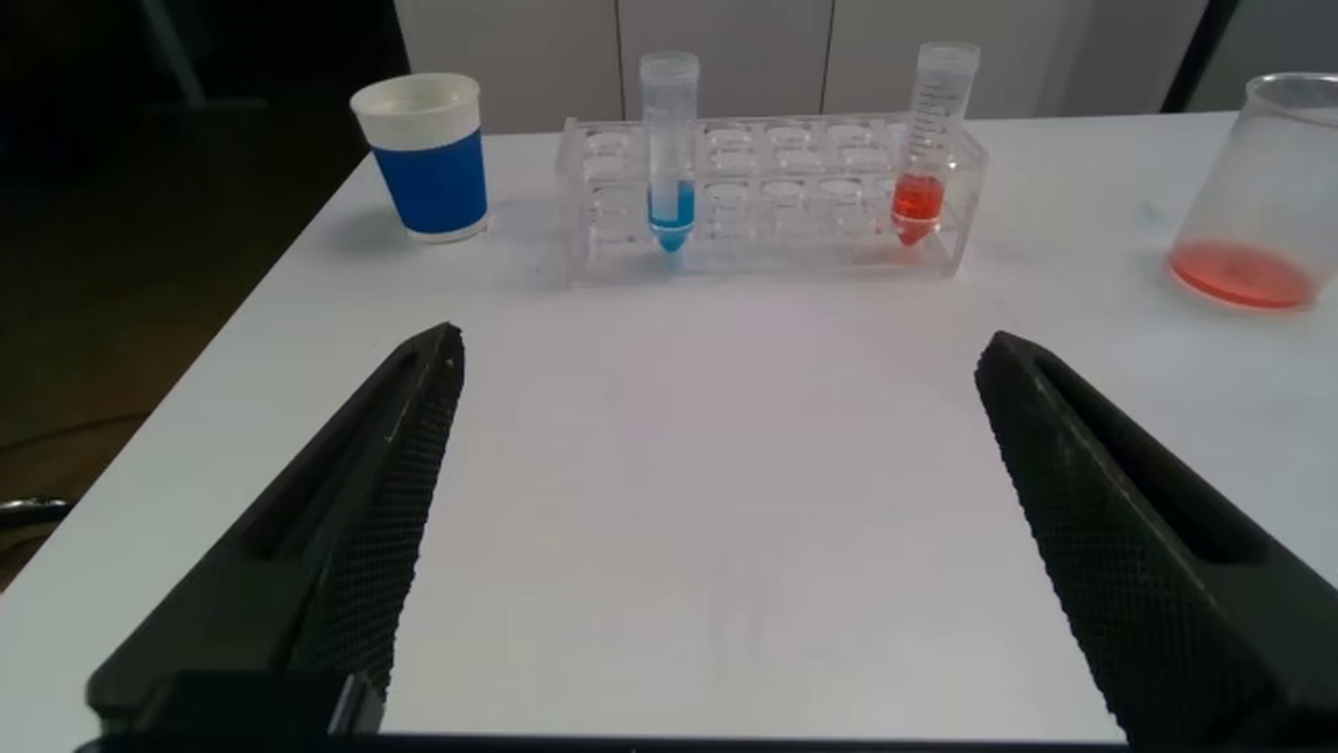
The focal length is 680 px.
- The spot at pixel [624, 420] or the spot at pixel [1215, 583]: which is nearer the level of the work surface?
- It's the spot at pixel [624, 420].
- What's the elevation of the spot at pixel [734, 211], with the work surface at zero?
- Its height is 1.5 inches.
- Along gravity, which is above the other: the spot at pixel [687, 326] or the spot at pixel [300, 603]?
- The spot at pixel [300, 603] is higher.
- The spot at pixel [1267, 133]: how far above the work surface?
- It's 3.5 inches up.
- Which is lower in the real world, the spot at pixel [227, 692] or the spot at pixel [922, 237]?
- It's the spot at pixel [922, 237].
